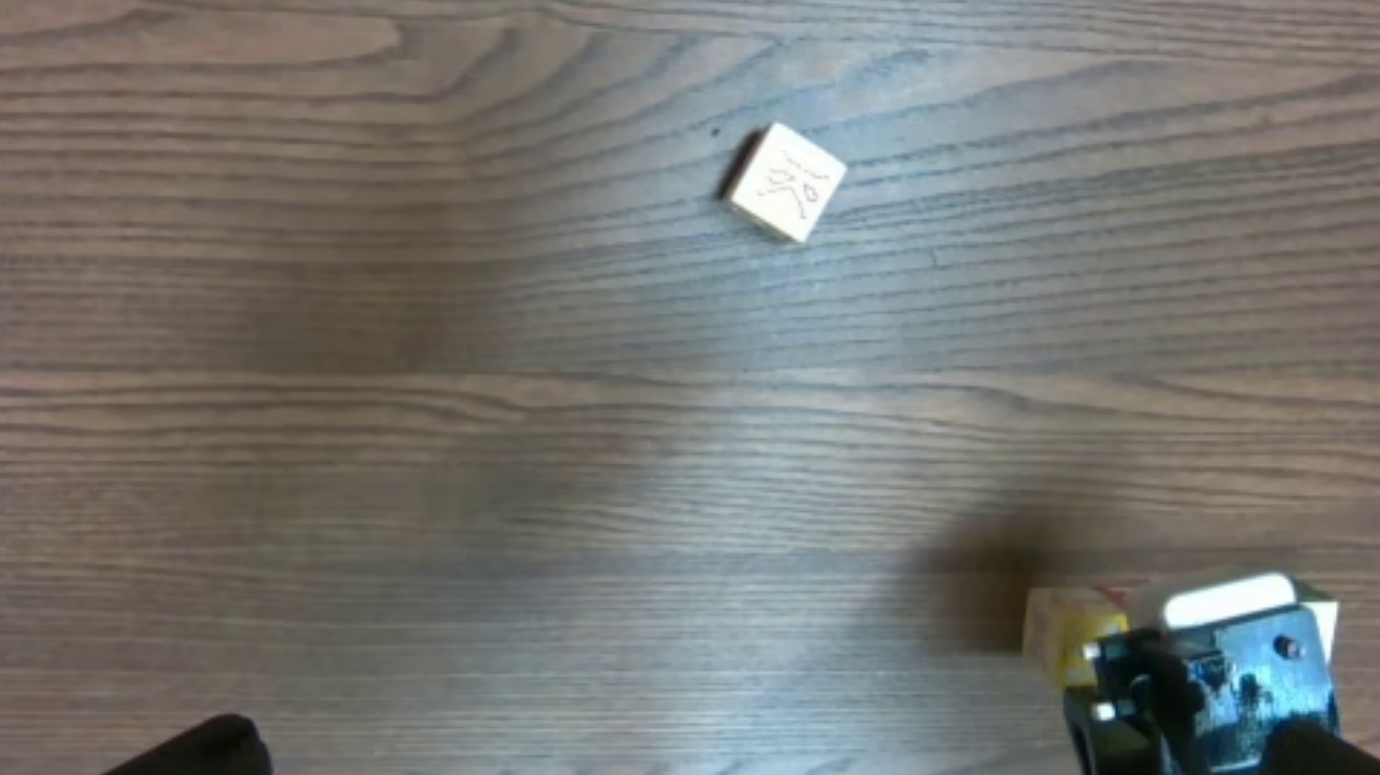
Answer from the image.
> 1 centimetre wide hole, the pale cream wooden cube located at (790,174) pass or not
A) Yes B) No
B
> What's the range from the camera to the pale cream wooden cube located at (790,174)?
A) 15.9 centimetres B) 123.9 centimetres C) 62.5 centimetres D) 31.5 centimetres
D
